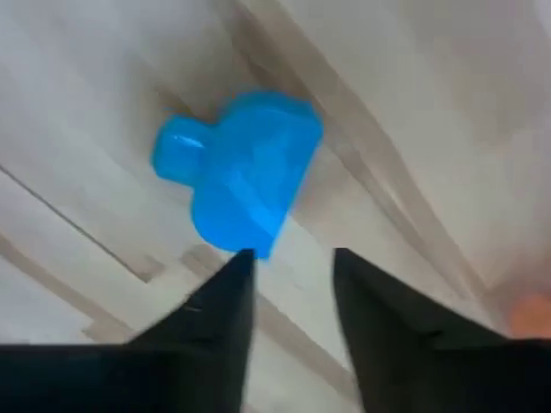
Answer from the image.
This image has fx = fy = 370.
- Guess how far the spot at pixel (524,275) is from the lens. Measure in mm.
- I'd say 219 mm.
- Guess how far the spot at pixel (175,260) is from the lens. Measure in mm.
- I'd say 204 mm.
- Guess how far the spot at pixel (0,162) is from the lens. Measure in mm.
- I'd say 170 mm.
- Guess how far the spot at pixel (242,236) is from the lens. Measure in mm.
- I'd say 157 mm.
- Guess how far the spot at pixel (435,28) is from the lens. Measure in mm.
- I'd say 155 mm.
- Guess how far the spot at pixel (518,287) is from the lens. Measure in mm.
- I'd say 219 mm.
